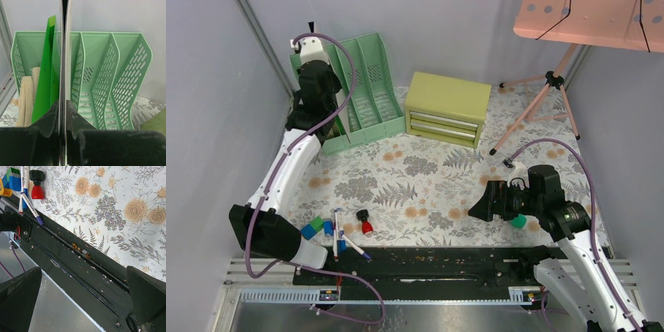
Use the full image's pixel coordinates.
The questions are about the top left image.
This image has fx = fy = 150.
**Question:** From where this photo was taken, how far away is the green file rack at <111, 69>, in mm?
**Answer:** 398mm, roughly.

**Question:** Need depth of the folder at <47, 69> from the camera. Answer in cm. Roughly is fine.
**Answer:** Its depth is about 26cm.

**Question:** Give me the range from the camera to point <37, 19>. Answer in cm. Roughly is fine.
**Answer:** 45cm, roughly.

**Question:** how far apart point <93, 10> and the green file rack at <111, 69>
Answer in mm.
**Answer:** That's roughly 161mm.

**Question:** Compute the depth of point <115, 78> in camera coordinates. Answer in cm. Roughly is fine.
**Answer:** Close to 56cm.

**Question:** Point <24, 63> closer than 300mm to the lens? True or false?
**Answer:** false

